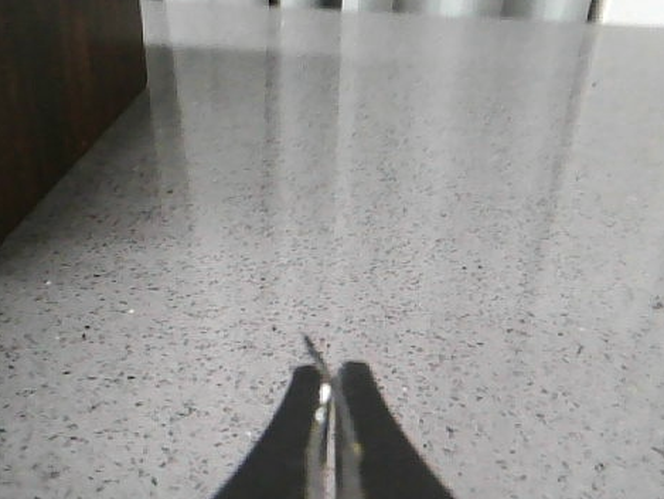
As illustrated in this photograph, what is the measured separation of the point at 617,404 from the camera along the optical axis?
251 mm

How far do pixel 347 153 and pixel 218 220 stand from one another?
0.11 m

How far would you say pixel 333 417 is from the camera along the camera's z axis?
103mm

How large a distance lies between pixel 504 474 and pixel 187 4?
615mm

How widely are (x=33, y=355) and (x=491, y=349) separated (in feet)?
0.57

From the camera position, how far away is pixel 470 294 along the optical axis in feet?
1.00

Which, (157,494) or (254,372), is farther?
(254,372)

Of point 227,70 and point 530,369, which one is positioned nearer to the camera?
point 530,369

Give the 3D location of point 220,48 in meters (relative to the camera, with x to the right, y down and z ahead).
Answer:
(-0.096, -0.173, 0.594)

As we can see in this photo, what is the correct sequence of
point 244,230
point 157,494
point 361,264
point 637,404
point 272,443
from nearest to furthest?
point 272,443, point 157,494, point 637,404, point 361,264, point 244,230

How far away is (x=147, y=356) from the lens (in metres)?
0.27

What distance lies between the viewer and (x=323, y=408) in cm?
10.0

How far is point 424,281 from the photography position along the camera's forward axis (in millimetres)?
312

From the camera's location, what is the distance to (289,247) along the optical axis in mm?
333

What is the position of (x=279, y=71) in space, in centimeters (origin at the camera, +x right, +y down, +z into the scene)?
(-4.2, -14.3, 55.1)

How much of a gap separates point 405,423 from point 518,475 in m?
0.04

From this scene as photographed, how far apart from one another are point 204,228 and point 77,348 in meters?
0.10

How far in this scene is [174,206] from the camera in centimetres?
36.2

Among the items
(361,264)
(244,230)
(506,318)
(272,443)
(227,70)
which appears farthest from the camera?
(227,70)

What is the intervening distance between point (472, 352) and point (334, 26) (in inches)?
18.63

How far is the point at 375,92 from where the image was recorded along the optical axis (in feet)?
1.70

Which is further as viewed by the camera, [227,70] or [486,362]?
[227,70]

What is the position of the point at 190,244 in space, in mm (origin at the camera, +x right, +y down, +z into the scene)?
(-67, -2, 331)
